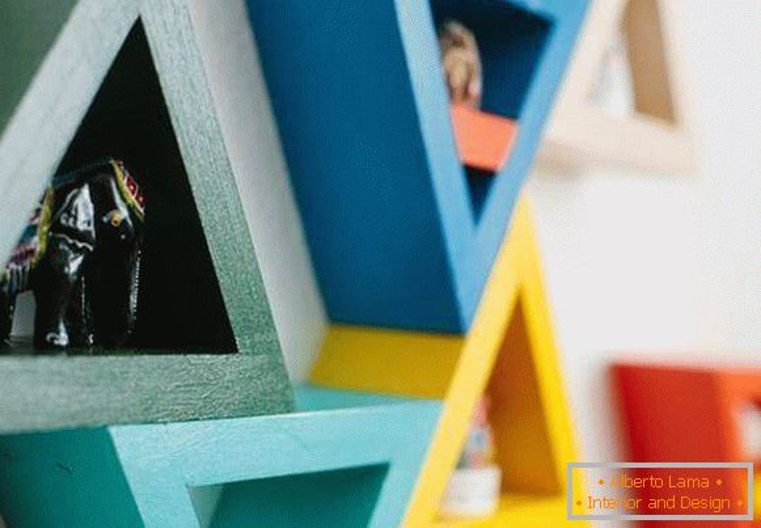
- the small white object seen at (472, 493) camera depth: 106.4 cm.
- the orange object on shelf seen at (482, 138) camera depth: 101.4 cm.
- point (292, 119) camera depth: 99.9 cm.
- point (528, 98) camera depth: 104.5 cm.
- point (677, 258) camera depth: 142.9 cm.
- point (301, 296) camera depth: 102.4 cm.
